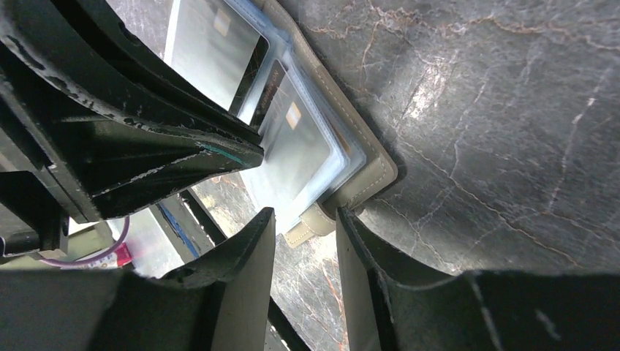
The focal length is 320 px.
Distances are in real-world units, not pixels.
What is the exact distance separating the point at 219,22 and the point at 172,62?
0.061 m

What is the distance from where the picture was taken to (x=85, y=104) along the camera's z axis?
0.087m

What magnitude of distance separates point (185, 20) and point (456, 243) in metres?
0.177

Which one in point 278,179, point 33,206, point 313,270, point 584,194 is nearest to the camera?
point 584,194

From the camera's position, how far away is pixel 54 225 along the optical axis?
0.392 ft

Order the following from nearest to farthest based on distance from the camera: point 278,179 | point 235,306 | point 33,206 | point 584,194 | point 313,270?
point 235,306, point 584,194, point 33,206, point 278,179, point 313,270

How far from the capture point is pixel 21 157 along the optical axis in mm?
86

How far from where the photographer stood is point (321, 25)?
0.135 metres

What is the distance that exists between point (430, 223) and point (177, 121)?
0.353 feet

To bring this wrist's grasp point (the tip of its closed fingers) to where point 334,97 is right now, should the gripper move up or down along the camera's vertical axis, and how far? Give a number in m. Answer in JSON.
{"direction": "up", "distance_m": 0.051}

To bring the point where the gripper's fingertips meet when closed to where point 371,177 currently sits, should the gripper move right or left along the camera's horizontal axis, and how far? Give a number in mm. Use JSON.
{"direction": "right", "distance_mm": 28}

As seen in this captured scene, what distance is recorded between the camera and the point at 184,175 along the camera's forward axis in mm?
157

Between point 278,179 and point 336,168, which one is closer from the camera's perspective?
point 336,168

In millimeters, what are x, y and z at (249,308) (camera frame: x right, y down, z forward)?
(-15, 34, 82)

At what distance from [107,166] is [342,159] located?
0.311 feet

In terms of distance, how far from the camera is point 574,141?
0.086 metres

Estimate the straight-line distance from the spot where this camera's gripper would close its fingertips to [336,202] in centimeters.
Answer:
1.5

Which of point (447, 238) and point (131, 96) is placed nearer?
point (131, 96)

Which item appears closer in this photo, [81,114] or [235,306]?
[235,306]

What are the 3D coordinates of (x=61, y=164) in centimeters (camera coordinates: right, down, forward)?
(-8.0, -0.4, 10.1)

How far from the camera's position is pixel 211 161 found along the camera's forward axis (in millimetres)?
156

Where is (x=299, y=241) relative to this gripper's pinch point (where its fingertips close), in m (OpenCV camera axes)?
(-0.004, 0.020, 0.034)

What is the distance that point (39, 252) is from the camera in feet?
0.378

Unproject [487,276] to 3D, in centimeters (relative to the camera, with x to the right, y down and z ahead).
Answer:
(1.9, 1.1, 3.4)

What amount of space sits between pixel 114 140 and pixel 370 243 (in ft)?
0.338

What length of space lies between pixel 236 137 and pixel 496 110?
0.356 ft

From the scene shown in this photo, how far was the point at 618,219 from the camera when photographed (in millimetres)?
85
